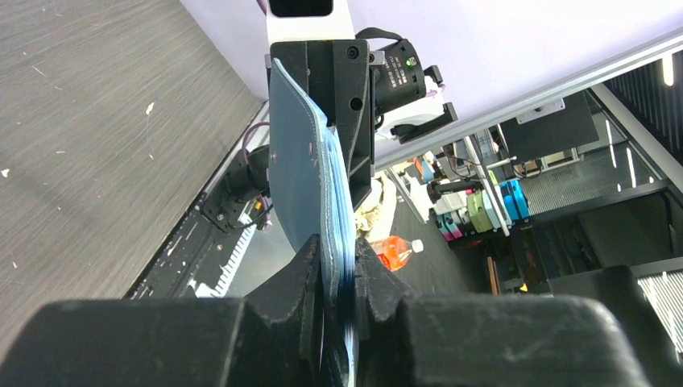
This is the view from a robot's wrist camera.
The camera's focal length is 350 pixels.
depth at point (97,238) (cm)	44.7
point (97,238)–point (663,71) distance (cm)	563.0
range point (86,140) to point (416,118) (cm)	47.1
depth to point (148,176) (cm)	53.6
d(point (602,362), point (148,176)) (cm)	60.1
sensor-to-point (416,118) distance (cm)	52.8
camera range to point (86,140) (cm)	47.5
point (602,362) depth from viewpoint (cm)	3.1
